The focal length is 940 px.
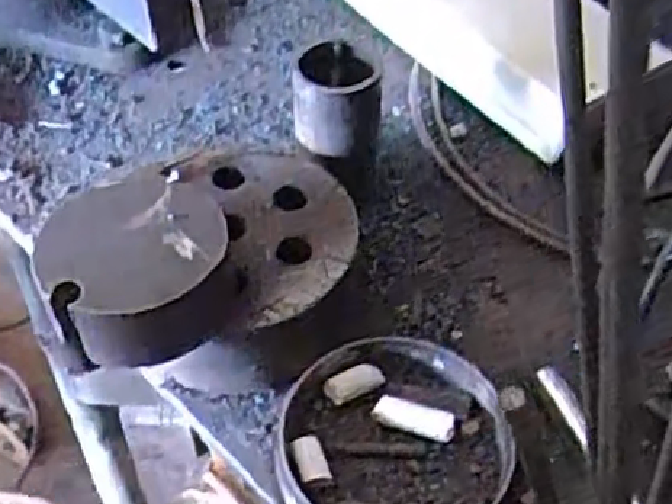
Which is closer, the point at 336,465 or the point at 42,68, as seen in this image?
the point at 336,465

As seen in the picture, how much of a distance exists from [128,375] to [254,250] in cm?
54.0

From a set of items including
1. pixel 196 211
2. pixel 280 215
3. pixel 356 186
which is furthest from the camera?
pixel 356 186

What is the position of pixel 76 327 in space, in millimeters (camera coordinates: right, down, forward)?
(-95, 28, 342)

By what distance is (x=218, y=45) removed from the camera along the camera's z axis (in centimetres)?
56.3

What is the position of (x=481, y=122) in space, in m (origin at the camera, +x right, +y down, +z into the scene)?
(0.077, -0.069, 0.504)

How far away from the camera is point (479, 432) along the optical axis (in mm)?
386

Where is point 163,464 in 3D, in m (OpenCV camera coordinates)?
(-0.239, 0.293, 1.302)

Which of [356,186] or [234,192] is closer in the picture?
[234,192]

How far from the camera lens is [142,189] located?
1.223ft

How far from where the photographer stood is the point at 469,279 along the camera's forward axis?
17.45 inches

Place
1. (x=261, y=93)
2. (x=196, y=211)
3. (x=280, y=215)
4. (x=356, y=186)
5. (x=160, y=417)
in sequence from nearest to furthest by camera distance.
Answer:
1. (x=196, y=211)
2. (x=280, y=215)
3. (x=356, y=186)
4. (x=261, y=93)
5. (x=160, y=417)

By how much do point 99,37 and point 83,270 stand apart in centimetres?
22.7

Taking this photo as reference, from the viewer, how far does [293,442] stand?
1.230 ft

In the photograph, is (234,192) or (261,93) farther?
(261,93)

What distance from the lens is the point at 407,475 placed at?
1.239 ft

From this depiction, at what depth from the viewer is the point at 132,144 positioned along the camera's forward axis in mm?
506

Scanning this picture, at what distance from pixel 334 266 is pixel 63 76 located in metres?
0.236

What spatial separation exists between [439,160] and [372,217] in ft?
0.187

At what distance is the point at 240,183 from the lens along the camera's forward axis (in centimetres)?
41.9

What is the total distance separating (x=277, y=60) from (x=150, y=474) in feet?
2.917

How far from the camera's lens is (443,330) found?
42.2 cm

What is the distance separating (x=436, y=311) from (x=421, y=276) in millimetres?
21
